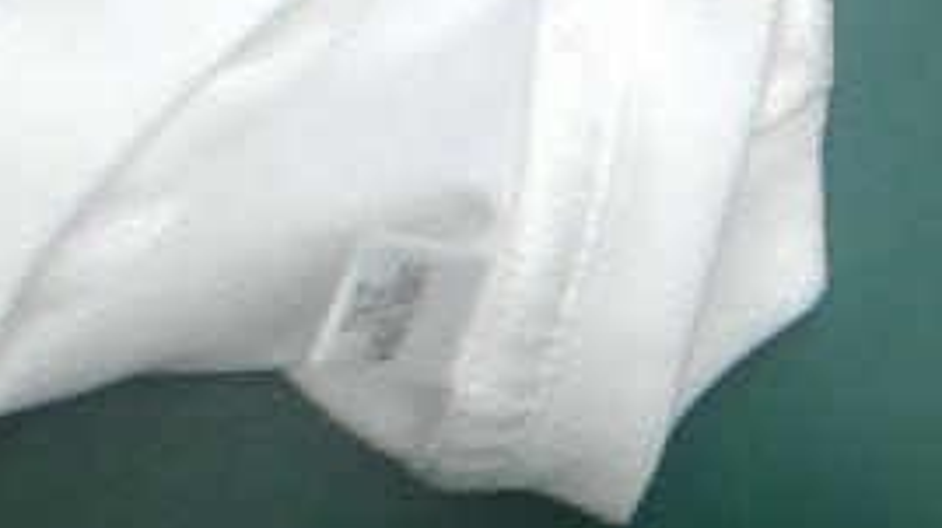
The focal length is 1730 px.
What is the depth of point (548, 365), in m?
0.187
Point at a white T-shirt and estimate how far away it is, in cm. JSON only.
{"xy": [327, 8], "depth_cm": 20.5}
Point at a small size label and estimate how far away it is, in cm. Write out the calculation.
Pixel: (397, 316)
Edge pixels: (384, 374), (415, 241)
Apparent size = √((415 − 384)² + (374 − 241)²) = 137 px
True size ≈ 1.4 cm
Distance from the camera = focal length × true size / apparent size = 1730 × 1.4 / 137 = 17.7 cm
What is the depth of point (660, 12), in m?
0.198
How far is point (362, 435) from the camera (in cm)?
20.5
